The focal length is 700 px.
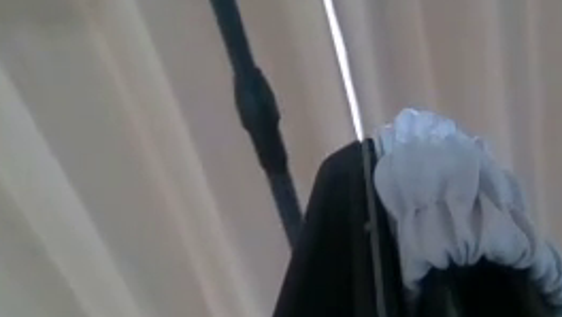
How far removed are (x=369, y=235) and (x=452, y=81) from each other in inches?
34.07

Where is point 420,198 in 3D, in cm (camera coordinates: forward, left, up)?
(9.7, -1.9, -0.5)

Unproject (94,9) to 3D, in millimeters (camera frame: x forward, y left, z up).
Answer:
(810, 206, 167)

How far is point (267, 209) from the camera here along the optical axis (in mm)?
1029

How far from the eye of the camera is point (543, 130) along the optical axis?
0.997 metres

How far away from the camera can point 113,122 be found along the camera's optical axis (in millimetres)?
904

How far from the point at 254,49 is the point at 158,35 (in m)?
0.118

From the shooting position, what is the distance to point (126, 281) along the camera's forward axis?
1056mm

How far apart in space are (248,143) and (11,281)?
0.409m

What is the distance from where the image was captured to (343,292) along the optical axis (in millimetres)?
89

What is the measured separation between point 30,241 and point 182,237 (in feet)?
0.685

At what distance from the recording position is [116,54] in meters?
0.845

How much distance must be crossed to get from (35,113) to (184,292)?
38.9 cm

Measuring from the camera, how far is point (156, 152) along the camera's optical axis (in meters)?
0.937

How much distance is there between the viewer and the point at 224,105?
915 mm

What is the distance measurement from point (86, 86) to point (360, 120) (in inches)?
13.66

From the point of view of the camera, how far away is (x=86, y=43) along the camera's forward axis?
83.9 cm

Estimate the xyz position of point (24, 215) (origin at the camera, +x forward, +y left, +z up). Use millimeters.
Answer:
(987, 349, -78)
